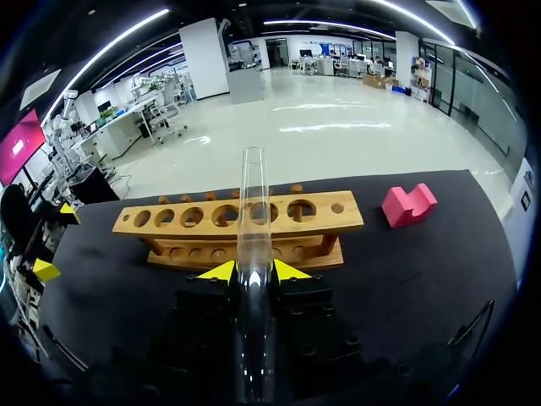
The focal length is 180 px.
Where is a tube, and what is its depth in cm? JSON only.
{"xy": [256, 337], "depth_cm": 7.2}
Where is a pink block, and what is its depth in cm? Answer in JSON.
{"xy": [404, 209], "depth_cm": 16.4}
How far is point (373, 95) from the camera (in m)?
3.222
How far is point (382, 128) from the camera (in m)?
2.033
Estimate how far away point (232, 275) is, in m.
0.088
